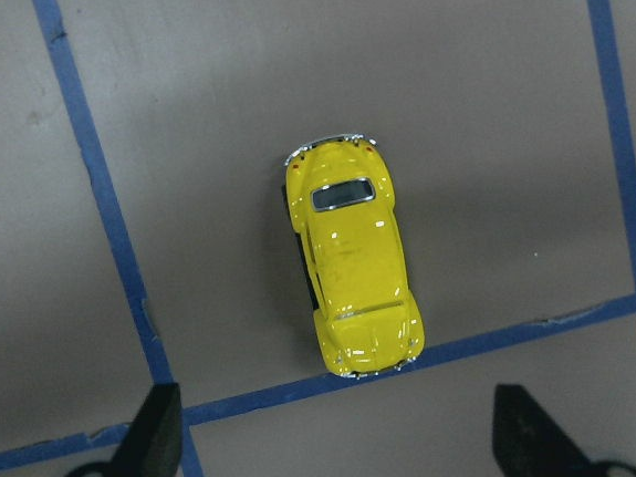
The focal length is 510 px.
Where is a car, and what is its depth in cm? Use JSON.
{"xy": [340, 197], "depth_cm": 20.9}
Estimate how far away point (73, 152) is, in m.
0.231
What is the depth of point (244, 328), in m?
0.244
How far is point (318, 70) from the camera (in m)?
0.224
